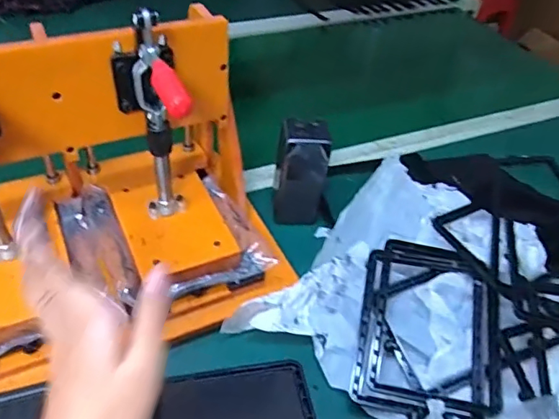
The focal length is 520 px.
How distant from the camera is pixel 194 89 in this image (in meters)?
0.518

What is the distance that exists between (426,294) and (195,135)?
332 millimetres

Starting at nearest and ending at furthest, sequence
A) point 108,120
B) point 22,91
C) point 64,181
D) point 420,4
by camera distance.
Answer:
1. point 22,91
2. point 108,120
3. point 64,181
4. point 420,4

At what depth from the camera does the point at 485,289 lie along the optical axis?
1.736ft

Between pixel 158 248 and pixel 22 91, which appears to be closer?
pixel 22 91

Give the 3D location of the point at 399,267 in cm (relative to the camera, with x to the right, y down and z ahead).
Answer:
(12.9, 6.2, 55.5)

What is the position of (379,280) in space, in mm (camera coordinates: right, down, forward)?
(104, 74, 537)

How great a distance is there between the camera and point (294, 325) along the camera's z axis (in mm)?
527

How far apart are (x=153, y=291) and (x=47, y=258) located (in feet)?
0.200

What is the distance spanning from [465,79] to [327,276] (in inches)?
34.07

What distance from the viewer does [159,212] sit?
0.560 m

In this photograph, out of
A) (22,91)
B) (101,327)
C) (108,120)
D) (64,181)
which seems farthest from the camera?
(64,181)

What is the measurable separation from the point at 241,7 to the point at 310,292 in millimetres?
843

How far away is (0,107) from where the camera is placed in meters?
0.447

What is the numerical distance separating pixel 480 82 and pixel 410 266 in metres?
0.840

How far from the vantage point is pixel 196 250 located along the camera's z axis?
533mm

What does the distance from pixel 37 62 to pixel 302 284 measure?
0.328m

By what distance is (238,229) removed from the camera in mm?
571

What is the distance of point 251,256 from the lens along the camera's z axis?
0.544m

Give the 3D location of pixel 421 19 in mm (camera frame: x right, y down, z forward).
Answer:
(331, -444, 1210)

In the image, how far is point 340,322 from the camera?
529 mm

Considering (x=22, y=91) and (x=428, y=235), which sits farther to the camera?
(x=428, y=235)
